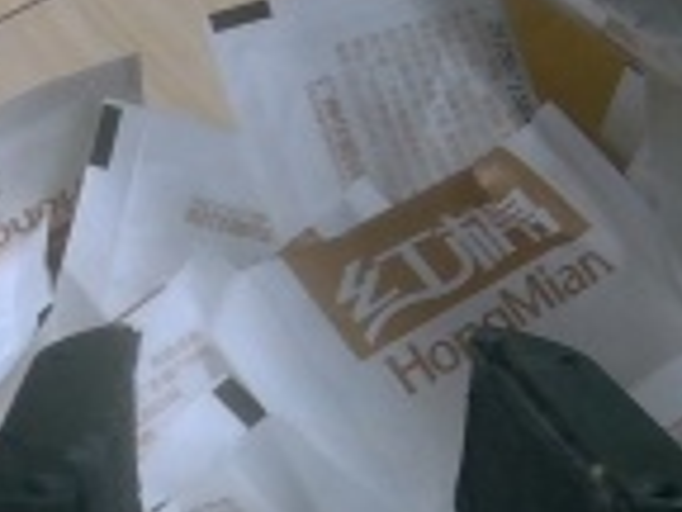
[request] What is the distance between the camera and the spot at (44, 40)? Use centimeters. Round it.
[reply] 26 cm
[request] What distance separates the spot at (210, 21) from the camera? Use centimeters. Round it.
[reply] 17 cm
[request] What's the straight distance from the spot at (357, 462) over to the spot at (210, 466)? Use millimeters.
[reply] 19 mm
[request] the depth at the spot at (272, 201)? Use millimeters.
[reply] 159 mm
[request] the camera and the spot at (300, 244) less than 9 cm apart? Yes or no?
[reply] No
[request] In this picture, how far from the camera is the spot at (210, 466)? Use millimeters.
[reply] 134 mm
